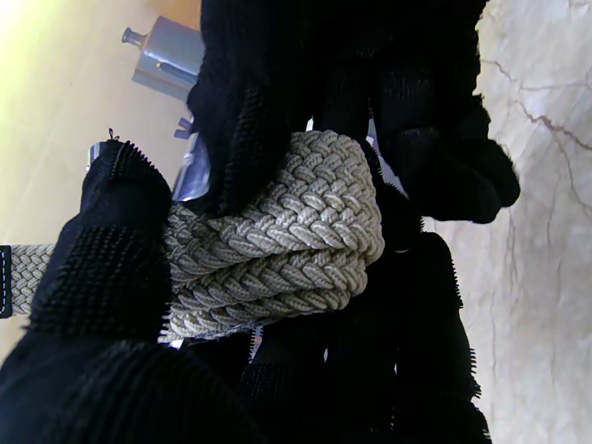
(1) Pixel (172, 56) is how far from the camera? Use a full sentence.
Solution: The range from the camera to pixel (172, 56) is 0.441m.
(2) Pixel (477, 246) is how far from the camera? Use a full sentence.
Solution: The range from the camera to pixel (477, 246) is 0.328m.
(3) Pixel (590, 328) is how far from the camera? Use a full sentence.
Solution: The range from the camera to pixel (590, 328) is 0.199m.
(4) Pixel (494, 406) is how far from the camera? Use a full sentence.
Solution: The range from the camera to pixel (494, 406) is 0.243m.
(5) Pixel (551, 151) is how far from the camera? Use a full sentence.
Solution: The range from the camera to pixel (551, 151) is 0.276m.
